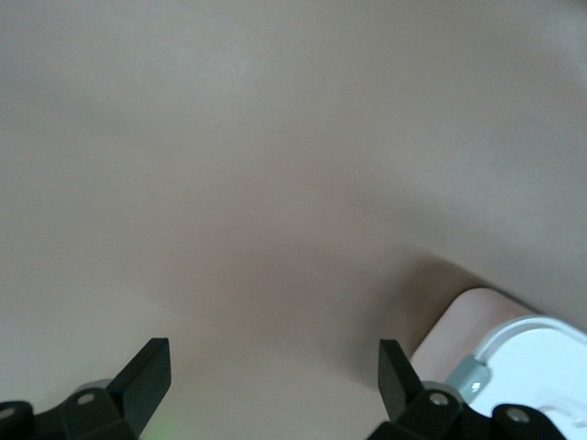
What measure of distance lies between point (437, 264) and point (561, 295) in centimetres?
20.8

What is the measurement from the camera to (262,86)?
0.470m

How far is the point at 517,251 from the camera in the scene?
534 millimetres

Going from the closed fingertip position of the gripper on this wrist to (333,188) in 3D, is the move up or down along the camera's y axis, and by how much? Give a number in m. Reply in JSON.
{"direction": "up", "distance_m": 0.113}

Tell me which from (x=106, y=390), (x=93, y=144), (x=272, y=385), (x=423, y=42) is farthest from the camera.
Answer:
(x=272, y=385)

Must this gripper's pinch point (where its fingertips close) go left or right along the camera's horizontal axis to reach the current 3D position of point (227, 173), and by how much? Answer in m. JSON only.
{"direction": "left", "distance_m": 0.086}

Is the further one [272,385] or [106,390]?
[272,385]

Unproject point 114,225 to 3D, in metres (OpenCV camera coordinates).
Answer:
(-0.270, 0.003, 0.525)

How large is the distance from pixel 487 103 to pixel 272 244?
35.5cm

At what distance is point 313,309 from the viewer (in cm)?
56.2

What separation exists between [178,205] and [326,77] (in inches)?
10.75

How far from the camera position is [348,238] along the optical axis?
0.529 m

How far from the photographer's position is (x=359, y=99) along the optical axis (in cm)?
47.4

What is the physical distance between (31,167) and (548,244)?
2.508 ft

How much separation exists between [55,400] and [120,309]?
225 mm

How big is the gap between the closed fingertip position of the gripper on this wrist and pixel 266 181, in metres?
0.364

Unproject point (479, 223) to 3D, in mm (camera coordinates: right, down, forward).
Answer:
(270, -1, 522)

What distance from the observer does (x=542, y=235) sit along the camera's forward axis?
0.526 metres

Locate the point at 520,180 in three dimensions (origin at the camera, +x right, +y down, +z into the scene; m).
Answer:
(0.320, -0.063, 0.503)

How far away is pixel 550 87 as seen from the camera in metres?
0.469

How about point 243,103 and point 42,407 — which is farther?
point 42,407

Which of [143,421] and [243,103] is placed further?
[243,103]

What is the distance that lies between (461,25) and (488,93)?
0.094 meters

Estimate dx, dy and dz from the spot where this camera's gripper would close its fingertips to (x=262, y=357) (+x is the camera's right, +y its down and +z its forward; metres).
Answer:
(-0.045, 0.160, 0.423)

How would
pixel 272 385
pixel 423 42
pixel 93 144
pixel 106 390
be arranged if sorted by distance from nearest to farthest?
pixel 106 390, pixel 423 42, pixel 93 144, pixel 272 385

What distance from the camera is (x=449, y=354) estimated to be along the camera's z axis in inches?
18.80

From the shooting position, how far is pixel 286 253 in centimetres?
53.6
